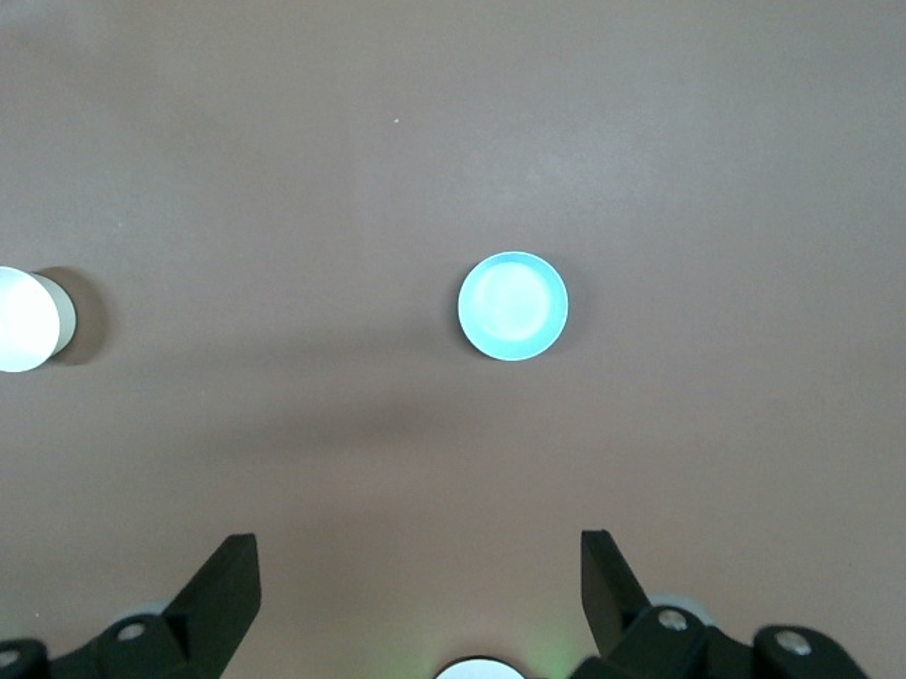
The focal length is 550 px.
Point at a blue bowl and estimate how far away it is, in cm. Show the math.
Location: (514, 304)
Edges: (513, 252), (513, 360)
Apparent span = 360 − 252 = 108 px
Real span ≈ 12.2 cm
Depth = focal length × real span ÷ apparent span = 550 × 12.2 ÷ 108 = 62.1 cm
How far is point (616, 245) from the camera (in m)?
0.62
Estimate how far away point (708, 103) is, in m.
0.59
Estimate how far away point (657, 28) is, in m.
0.58
